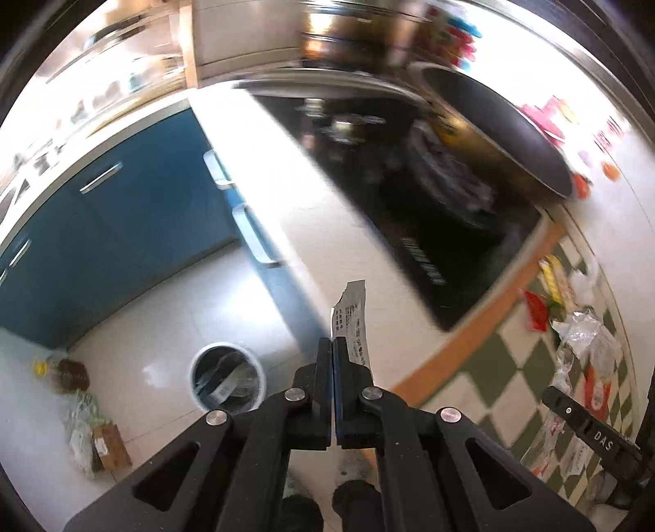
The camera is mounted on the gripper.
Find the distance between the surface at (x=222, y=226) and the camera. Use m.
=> 1.002 m.
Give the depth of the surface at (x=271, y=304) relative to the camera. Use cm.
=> 103.6 cm.
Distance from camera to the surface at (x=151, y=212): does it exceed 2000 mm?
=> Nope.
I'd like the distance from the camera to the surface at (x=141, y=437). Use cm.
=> 69.9 cm.
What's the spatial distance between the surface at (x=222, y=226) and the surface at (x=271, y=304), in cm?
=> 40.1 cm.
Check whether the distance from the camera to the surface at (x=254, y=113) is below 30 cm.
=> Nope.
